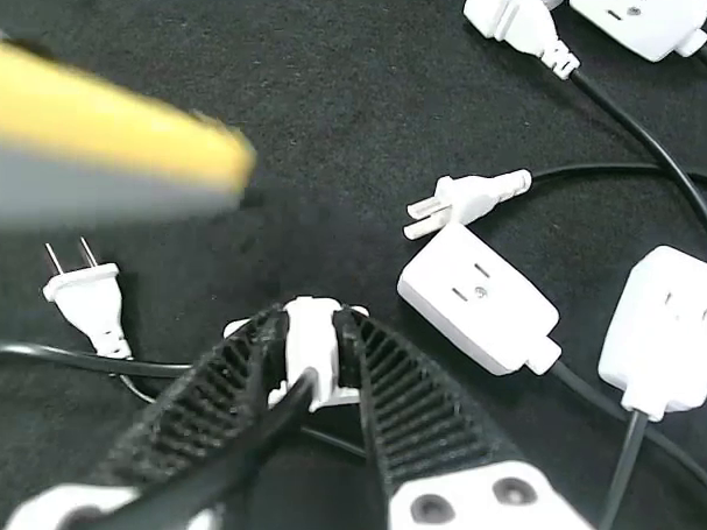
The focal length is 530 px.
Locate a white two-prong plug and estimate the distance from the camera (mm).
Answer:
(312, 327), 126 mm

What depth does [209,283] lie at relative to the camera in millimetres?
200

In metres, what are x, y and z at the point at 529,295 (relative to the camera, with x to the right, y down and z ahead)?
(0.058, 0.010, 0.177)

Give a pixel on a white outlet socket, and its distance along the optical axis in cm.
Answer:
(479, 298), 17.5 cm

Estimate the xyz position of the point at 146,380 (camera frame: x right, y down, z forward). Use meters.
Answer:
(-0.073, 0.041, 0.188)

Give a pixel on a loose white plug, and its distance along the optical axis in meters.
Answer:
[83,301], 0.188 meters

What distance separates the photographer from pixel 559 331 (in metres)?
0.19

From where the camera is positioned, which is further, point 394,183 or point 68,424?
point 394,183

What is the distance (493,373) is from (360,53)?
153 millimetres

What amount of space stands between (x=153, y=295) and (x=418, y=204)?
0.10 metres

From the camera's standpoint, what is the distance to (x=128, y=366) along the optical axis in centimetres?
18.6

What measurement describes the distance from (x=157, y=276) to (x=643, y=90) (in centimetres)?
21.6

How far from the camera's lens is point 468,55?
23.8 centimetres

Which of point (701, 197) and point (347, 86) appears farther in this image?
point (347, 86)

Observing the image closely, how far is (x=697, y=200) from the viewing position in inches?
7.96

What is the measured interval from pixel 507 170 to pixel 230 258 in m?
0.12

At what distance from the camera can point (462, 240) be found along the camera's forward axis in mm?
183

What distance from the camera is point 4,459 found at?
7.05 inches

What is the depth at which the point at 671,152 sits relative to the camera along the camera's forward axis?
0.708 feet

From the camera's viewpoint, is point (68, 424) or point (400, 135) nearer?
point (68, 424)
